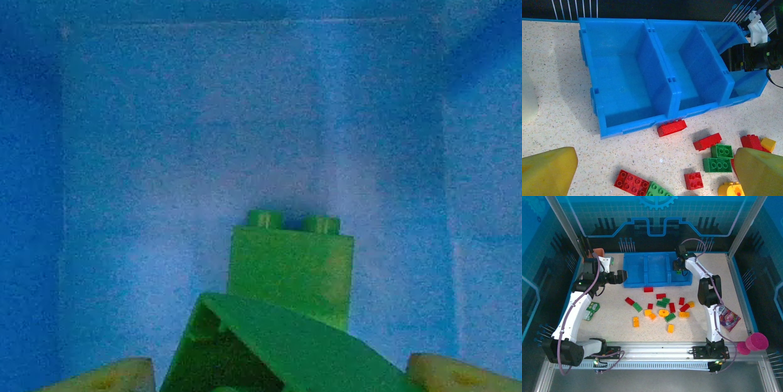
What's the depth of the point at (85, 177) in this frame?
I'd say 0.160 metres.
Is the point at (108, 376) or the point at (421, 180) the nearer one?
It looks like the point at (108, 376) is nearer.
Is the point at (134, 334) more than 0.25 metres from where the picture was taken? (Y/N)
N
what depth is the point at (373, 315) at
Roughly 0.156 metres.
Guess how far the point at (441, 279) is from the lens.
The depth is 0.155 metres.
